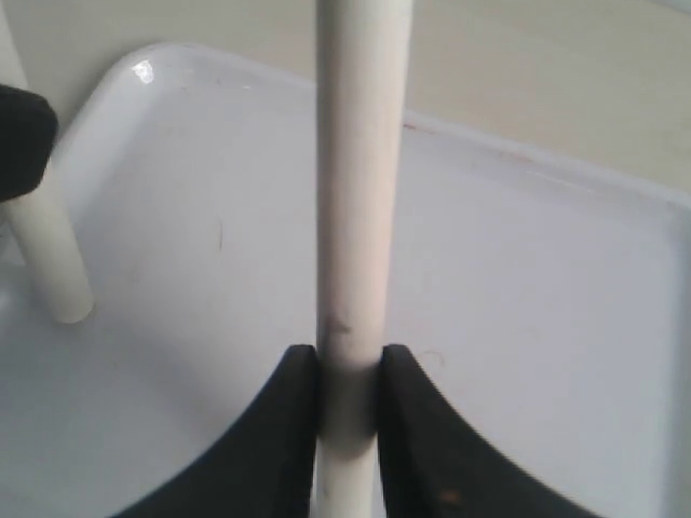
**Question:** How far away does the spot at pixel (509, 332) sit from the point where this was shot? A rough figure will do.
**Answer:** It's 20 centimetres away.

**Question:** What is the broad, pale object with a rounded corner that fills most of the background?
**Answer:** A white tray

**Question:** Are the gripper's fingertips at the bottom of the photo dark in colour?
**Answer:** Yes, they are black

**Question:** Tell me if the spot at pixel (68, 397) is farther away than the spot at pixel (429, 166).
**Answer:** No

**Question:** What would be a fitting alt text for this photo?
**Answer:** A black gripper holds a smooth white rod upright in front of a white tray, with another white rod at the left.

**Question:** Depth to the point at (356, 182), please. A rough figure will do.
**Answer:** That's 9 centimetres.

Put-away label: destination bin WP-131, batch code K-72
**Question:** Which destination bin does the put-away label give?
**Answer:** The label gives destination bin WP-131.

